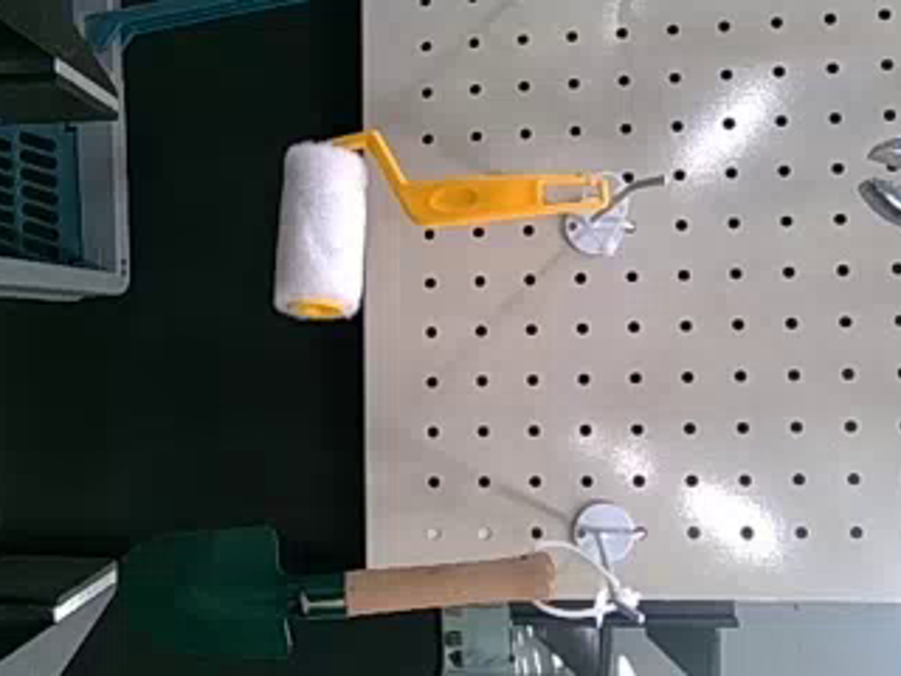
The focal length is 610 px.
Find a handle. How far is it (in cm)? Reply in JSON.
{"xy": [420, 587], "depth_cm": 25.6}
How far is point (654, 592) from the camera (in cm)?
33.6
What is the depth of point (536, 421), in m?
0.35
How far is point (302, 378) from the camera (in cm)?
38.5
